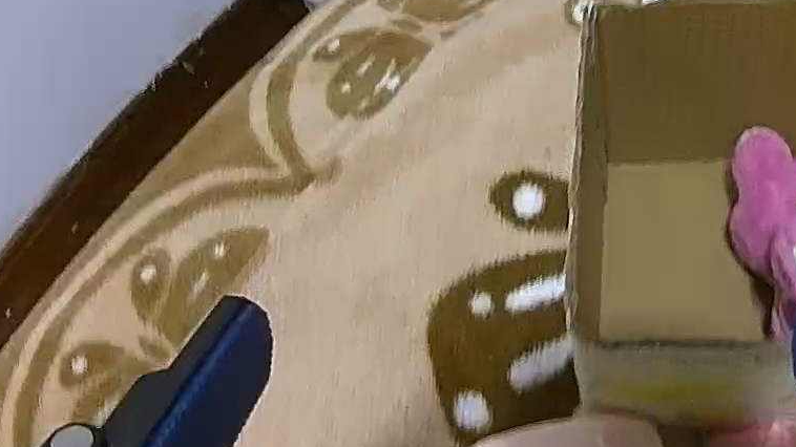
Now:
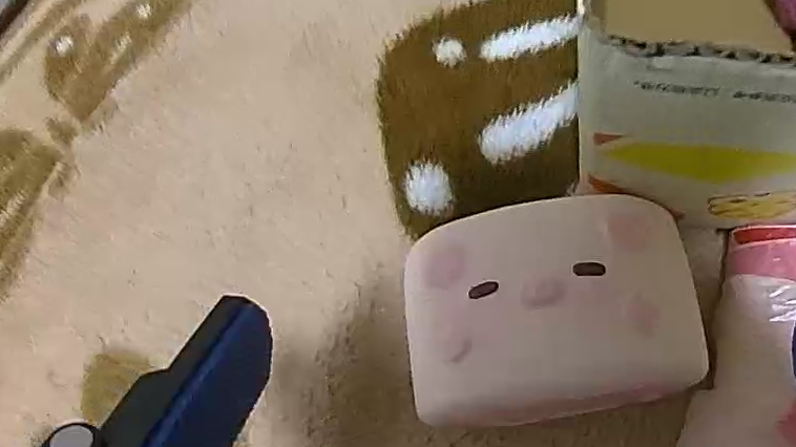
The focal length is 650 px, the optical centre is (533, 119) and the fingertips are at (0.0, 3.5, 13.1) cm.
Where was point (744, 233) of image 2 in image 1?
[710, 431]
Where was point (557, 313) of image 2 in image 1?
out of view
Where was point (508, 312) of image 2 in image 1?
out of view
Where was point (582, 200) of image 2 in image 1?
[583, 422]
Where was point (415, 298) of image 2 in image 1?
out of view
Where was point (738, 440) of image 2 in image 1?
out of view
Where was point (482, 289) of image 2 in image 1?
out of view
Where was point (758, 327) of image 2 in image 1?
out of view
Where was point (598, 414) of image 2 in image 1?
out of view
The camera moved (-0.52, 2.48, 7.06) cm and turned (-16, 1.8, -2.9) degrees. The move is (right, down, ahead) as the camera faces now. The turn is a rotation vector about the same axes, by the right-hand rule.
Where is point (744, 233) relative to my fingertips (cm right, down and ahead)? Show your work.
Same point in image 1: (710, 431)
Lens distortion: too large to triangulate
Depth by eye ~ 18.6 cm
Right of the camera ~ 6.3 cm
Down from the camera ~ 3.4 cm
From the fingertips = (right, down, depth) - fingertips = (6.3, 3.4, 18.6) - (0.0, 3.5, 13.1) = (6.3, -0.1, 5.5) cm
Would the fingertips close on that exact spot? no
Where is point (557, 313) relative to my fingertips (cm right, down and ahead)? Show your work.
Same point in image 1: out of view, so can't triangulate
Depth by eye ~ 14.5 cm
Right of the camera ~ 0.6 cm
Down from the camera ~ 4.5 cm
From the fingertips = (right, down, depth) - fingertips = (0.6, 4.5, 14.5) - (0.0, 3.5, 13.1) = (0.6, 1.0, 1.4) cm
Would the fingertips close on that exact spot? maybe
